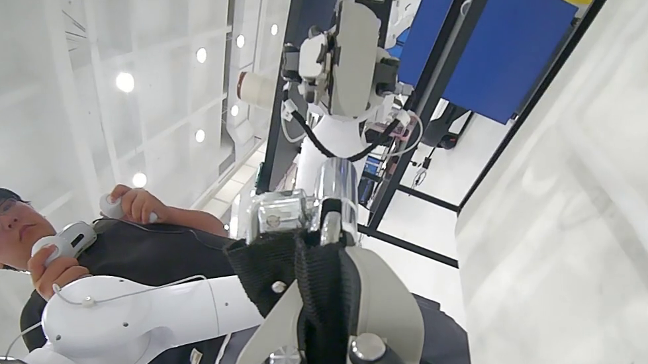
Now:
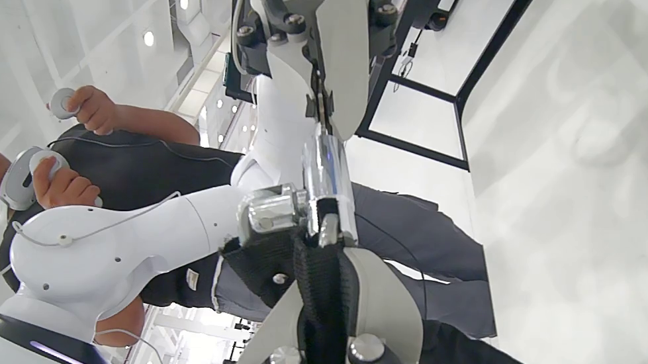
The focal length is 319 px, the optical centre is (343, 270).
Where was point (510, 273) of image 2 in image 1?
out of view
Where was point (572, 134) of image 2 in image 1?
[540, 252]
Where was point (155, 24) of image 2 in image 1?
[207, 124]
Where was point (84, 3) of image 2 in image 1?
[150, 102]
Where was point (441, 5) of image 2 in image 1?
[451, 129]
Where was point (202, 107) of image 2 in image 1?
[237, 195]
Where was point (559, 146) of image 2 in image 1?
[530, 261]
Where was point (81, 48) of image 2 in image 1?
[140, 137]
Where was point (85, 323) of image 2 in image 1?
out of view
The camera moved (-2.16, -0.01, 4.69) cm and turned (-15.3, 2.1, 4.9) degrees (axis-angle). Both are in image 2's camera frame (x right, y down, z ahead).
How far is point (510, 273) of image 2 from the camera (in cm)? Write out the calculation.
In image 1: out of view, so can't triangulate
Depth ≈ 38.1 cm
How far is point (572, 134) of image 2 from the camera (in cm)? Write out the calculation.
In image 1: (540, 252)
Lens distortion: too large to triangulate
Depth ≈ 32.7 cm
